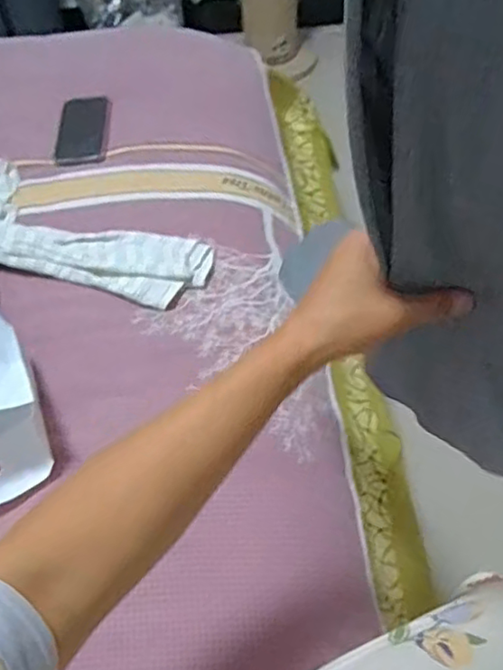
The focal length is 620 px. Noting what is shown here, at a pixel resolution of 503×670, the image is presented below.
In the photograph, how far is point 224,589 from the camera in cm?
57.8

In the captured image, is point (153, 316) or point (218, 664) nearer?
point (218, 664)

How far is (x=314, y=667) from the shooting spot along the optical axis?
546 mm

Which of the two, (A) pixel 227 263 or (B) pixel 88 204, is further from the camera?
(B) pixel 88 204

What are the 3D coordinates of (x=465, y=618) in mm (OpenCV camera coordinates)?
(205, 274, 555)

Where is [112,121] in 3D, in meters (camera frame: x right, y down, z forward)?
(-0.233, -0.345, 1.134)

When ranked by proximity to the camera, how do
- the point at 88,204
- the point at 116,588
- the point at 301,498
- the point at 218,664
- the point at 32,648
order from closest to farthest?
the point at 32,648
the point at 116,588
the point at 218,664
the point at 301,498
the point at 88,204

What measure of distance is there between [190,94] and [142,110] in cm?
9.3

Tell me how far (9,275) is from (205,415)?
59.9 cm

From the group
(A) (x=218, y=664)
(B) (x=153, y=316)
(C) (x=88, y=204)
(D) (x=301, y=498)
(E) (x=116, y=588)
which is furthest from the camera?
(C) (x=88, y=204)

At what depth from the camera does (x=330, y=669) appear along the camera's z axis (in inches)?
20.42

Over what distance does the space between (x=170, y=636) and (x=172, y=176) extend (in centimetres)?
70.8

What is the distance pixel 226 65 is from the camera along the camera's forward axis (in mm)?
1216

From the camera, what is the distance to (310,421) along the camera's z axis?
739 millimetres

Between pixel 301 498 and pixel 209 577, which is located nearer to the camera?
pixel 209 577

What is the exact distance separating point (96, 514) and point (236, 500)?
317 mm

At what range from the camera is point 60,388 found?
73.0 centimetres

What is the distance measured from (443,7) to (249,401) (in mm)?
213

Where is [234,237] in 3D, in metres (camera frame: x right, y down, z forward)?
(-0.028, -0.153, 1.099)

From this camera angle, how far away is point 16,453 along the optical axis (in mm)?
674

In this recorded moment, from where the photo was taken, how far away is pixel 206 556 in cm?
59.5

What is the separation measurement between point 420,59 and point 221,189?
75.8 centimetres

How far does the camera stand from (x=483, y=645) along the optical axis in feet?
1.713
